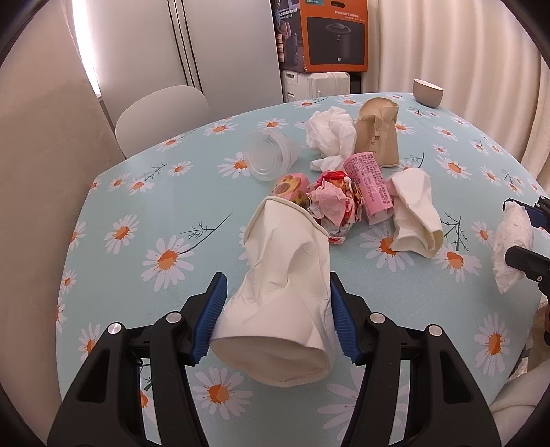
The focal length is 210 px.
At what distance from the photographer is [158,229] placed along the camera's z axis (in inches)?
8.45

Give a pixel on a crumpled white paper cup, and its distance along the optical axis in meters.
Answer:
(285, 285), 0.092 meters

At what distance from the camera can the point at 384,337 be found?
0.06 m

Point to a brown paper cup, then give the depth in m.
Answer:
[378, 134], 0.201 m

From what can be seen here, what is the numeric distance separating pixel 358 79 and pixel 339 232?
1281 millimetres

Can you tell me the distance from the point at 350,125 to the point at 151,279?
0.839 feet

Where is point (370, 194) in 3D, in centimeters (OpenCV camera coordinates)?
(8.2, -2.5, 16.6)

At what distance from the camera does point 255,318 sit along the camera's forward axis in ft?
0.26

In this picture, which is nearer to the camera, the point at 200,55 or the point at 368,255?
the point at 368,255

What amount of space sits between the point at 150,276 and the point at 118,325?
4.93 inches

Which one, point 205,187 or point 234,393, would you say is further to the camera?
point 205,187

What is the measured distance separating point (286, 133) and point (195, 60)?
0.94m

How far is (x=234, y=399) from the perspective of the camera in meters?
0.10

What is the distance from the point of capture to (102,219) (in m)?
0.24

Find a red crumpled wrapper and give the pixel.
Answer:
[333, 203]

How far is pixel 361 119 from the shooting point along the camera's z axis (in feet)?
0.69

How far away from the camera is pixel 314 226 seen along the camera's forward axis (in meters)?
0.13

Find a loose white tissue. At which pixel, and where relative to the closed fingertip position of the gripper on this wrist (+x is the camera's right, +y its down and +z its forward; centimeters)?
(330, 132), offset (6.3, -13.7, 8.6)

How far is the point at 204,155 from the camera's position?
309mm

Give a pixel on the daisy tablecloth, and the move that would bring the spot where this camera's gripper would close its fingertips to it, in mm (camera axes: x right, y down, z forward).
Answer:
(138, 206), offset (-188, -58, 117)

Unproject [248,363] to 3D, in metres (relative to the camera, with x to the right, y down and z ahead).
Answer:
(-0.012, 0.066, 0.084)

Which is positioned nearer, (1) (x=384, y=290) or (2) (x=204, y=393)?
(2) (x=204, y=393)

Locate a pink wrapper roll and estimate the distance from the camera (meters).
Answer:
(370, 184), 0.169 meters
